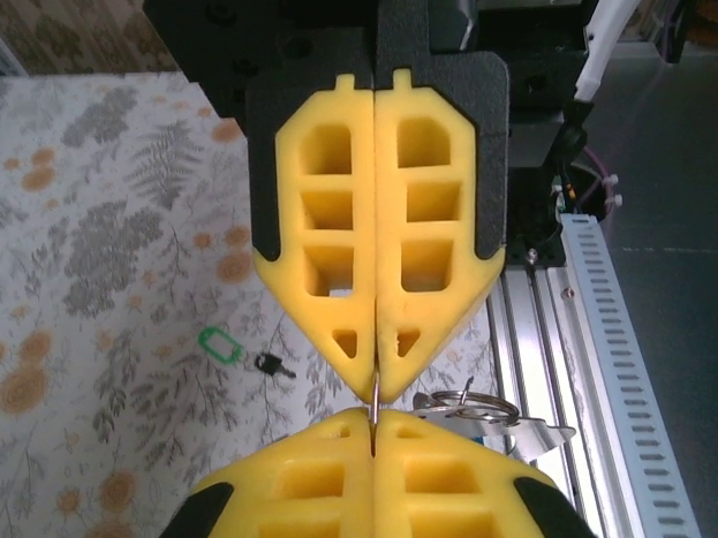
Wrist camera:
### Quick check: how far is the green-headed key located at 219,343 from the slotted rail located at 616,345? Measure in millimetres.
around 368 mm

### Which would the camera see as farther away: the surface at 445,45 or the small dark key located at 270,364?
the small dark key located at 270,364

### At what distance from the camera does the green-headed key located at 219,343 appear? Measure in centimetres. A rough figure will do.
around 43 cm

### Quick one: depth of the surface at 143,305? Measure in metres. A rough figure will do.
around 0.45 m

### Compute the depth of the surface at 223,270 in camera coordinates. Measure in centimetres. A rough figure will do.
around 47 cm

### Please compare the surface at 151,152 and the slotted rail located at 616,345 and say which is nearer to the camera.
the slotted rail located at 616,345

